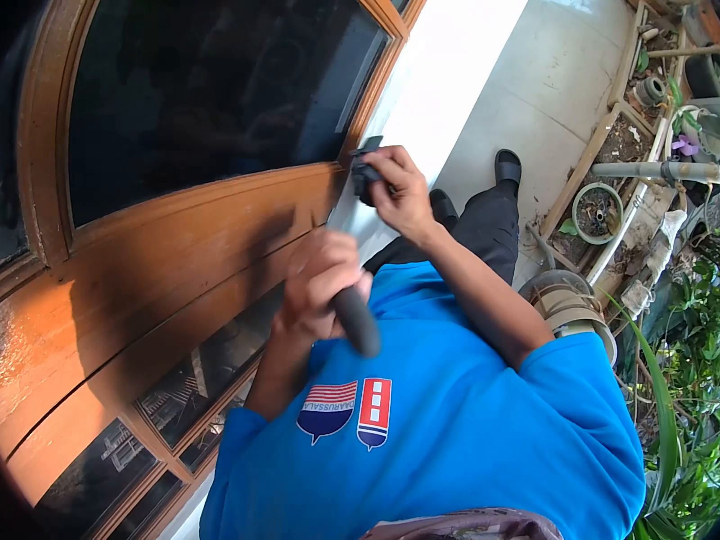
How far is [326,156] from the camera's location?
0.388 metres

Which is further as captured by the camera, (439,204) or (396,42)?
(439,204)

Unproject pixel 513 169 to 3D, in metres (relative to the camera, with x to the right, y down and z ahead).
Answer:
(0.601, -0.395, 0.924)

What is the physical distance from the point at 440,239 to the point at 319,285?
0.214m

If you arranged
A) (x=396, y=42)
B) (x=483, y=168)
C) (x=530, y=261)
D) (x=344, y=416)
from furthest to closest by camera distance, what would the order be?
1. (x=530, y=261)
2. (x=483, y=168)
3. (x=396, y=42)
4. (x=344, y=416)

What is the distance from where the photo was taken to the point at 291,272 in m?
0.233

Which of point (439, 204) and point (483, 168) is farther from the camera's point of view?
point (439, 204)

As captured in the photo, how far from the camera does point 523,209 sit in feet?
3.303

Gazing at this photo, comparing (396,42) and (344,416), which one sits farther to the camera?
(396,42)

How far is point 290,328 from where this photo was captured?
0.930ft

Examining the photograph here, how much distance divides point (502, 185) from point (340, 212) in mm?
793

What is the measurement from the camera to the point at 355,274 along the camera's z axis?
208 millimetres

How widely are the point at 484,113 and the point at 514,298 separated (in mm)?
945

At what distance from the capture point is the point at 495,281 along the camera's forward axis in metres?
0.337

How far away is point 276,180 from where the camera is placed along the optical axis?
0.901 feet

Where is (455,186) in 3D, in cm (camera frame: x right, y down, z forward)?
(38.5, -33.6, 103.7)

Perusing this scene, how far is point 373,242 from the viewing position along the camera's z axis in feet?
2.708

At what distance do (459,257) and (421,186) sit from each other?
0.345 ft

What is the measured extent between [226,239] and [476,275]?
0.298 metres

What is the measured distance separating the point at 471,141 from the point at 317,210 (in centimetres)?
83.3

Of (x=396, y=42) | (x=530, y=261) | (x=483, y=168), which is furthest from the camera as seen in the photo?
(x=530, y=261)

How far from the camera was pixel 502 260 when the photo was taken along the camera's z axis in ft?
1.557

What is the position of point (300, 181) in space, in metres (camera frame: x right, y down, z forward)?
(-0.073, -0.106, 0.319)
